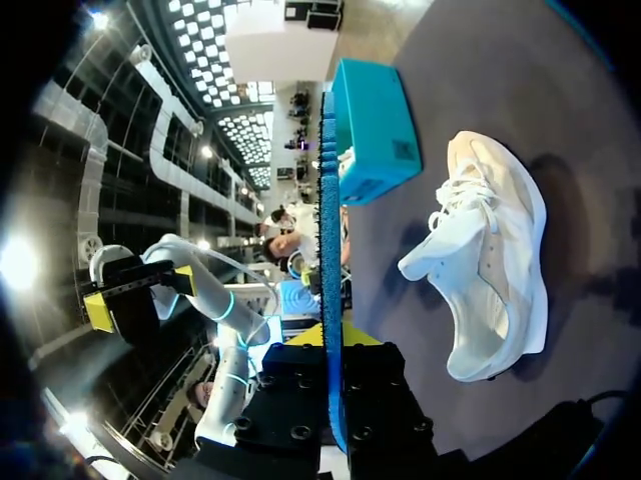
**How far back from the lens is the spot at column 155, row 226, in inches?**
The camera is 168.3 in from the spot at column 155, row 226.

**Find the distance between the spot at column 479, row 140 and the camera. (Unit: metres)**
I'd estimate 0.176 m.

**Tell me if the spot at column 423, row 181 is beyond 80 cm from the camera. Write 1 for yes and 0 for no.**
0

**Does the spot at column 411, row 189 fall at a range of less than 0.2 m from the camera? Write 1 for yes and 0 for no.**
0

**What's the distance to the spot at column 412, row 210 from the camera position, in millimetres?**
Estimated at 430 mm.

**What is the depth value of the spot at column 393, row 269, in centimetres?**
Looks like 53.8 cm.

